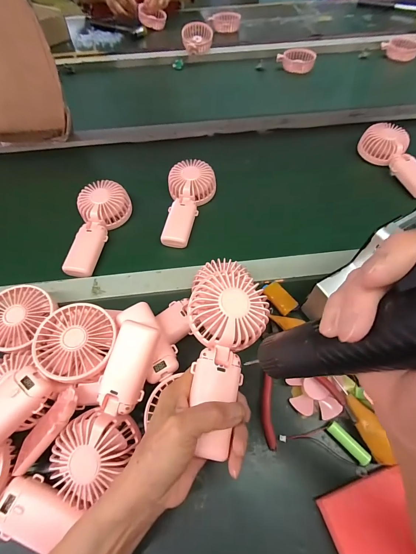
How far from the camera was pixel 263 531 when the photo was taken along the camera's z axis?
0.302 m

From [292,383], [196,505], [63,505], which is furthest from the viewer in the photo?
[292,383]

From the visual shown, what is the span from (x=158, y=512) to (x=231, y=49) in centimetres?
105.1

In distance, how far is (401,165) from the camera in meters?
0.528

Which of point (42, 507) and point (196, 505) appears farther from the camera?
point (196, 505)

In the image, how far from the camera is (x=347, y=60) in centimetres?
82.2

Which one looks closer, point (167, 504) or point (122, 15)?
point (167, 504)

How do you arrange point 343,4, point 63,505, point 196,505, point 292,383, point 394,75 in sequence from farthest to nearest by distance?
point 343,4, point 394,75, point 292,383, point 196,505, point 63,505

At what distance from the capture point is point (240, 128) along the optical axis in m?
0.625

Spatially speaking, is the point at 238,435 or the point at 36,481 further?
the point at 36,481

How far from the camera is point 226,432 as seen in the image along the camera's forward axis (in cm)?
25.2

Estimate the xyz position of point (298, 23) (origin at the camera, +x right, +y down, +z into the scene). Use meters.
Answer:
(0.295, -0.831, 0.910)

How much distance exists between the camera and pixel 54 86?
21.00 inches

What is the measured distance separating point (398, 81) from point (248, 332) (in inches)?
39.47

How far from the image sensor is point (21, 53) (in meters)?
0.492

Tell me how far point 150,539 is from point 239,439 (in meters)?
0.156

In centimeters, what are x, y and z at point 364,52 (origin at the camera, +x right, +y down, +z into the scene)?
(44.9, -64.6, 79.9)

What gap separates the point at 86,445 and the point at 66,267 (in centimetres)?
26.2

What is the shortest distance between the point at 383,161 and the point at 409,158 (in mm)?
42

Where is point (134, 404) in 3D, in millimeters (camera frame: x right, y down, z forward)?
(-79, 135, 296)

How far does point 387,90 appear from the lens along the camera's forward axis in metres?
0.856

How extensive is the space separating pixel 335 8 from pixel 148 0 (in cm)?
64.0

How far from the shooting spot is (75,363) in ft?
0.995
